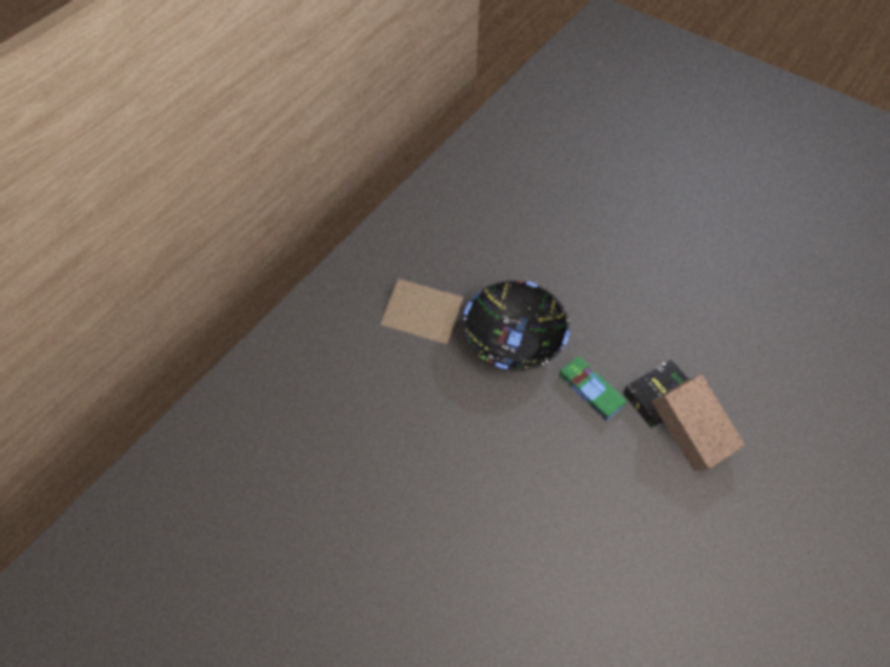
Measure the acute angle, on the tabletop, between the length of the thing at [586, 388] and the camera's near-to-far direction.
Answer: 40 degrees
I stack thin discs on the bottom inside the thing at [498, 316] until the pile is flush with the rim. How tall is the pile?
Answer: 3 centimetres
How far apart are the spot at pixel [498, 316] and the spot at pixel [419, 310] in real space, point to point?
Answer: 10 centimetres
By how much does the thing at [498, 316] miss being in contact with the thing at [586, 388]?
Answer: 2 centimetres
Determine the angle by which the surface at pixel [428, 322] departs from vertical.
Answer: 78 degrees
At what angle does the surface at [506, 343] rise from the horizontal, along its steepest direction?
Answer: 0 degrees
